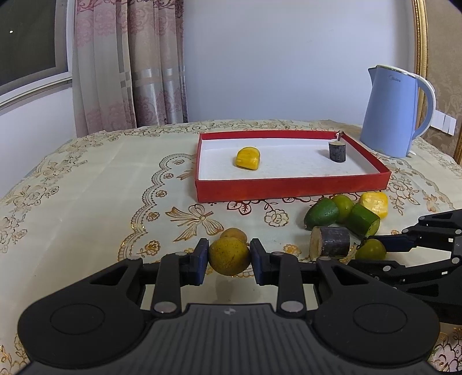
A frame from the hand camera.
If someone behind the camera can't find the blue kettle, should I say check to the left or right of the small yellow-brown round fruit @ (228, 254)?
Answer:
right
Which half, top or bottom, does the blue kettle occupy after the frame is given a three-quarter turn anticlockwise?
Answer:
bottom
